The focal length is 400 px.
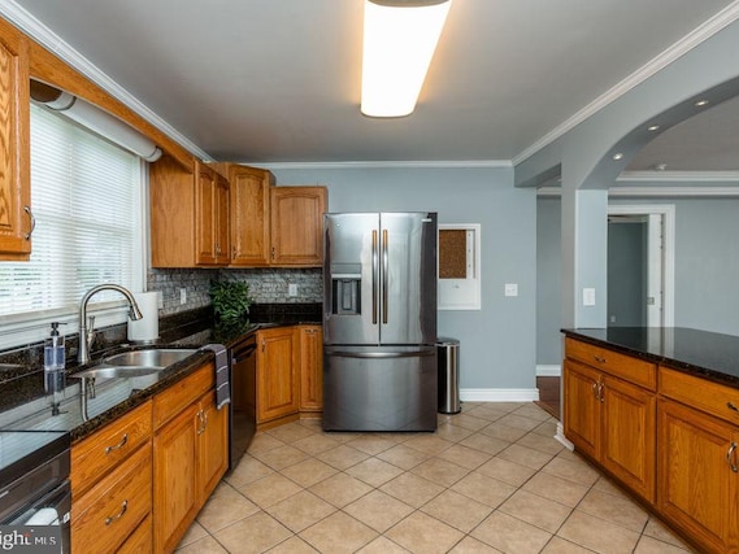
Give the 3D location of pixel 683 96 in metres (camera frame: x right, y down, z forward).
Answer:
(1.56, -0.90, 1.93)

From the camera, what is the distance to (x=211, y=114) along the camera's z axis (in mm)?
2902

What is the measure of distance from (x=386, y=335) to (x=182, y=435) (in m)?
1.70

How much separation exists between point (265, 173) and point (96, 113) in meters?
1.75

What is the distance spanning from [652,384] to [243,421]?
252cm

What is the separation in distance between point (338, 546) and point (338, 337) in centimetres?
160

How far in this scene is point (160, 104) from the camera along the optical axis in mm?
2731

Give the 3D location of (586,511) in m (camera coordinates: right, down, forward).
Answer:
(1.19, 1.29, 2.17)

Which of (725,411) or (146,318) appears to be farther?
(146,318)

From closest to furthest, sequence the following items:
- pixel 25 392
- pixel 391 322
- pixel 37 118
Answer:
pixel 25 392 → pixel 37 118 → pixel 391 322

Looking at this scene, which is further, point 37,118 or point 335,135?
point 335,135

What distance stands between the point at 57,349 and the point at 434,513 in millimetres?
2013

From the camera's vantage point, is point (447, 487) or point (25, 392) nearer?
point (25, 392)

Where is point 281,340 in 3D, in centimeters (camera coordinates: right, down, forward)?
(-76, 55, 353)

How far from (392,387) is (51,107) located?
8.90ft

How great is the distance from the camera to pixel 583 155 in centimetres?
277

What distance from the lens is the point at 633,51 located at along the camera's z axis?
201 cm

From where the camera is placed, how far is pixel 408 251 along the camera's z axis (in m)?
3.26

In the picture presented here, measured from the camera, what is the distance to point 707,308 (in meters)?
4.59

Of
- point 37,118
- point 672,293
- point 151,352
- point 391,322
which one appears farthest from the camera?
point 672,293

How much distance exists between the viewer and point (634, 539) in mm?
1927

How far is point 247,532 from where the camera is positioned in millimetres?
2069

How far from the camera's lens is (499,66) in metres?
2.17
